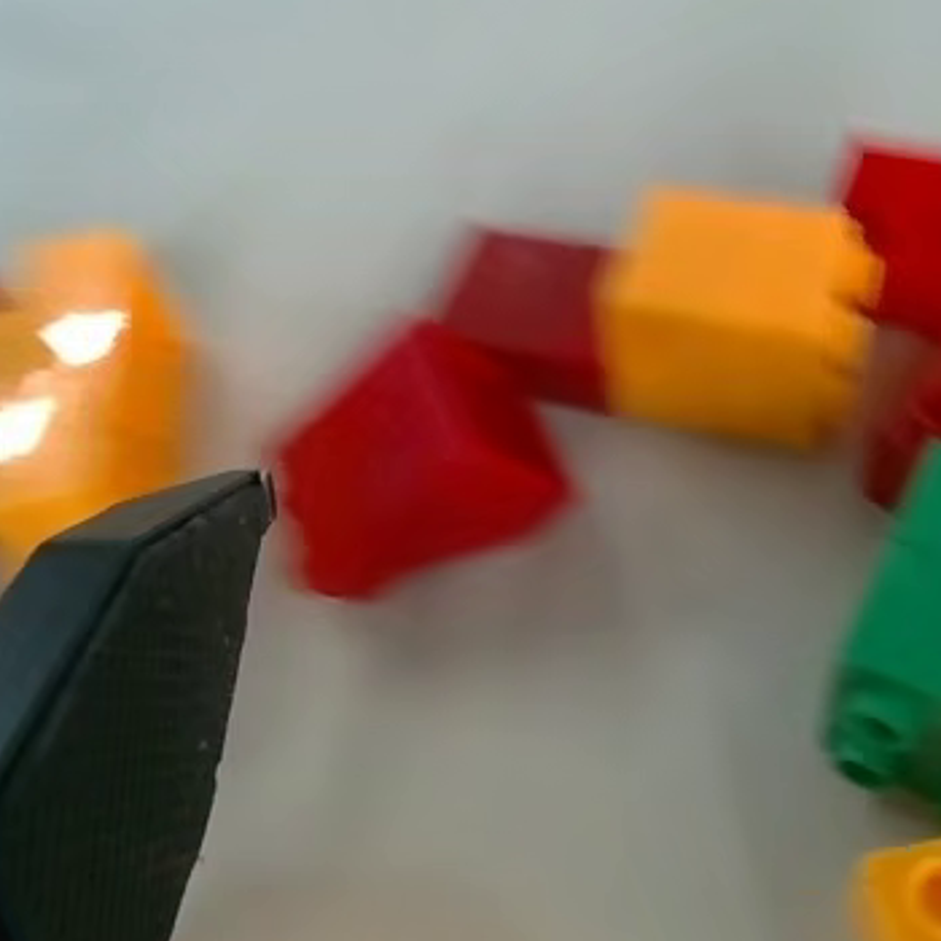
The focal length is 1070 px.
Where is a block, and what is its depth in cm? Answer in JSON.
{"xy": [423, 463], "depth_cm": 15.4}
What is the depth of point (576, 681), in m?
0.159
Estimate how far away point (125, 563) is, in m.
0.072
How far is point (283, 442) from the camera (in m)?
0.168
